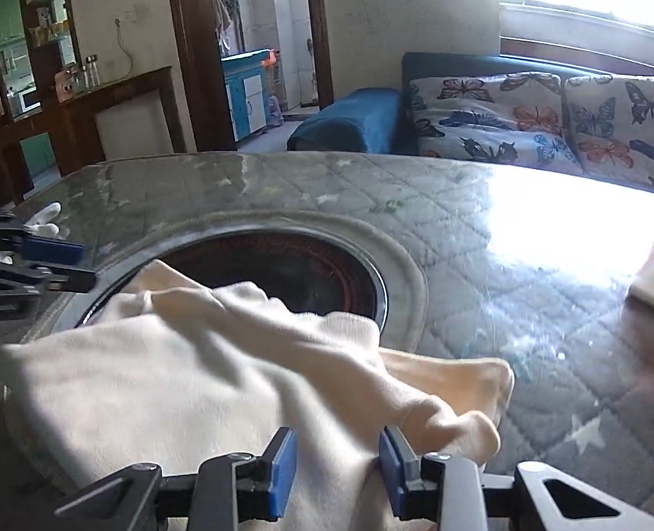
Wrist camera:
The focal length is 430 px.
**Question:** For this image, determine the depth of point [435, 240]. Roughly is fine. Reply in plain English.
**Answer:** Somewhere near 348mm.

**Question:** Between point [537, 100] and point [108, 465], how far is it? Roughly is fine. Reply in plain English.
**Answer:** 1759mm

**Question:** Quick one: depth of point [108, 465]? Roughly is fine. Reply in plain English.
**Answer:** 149mm.

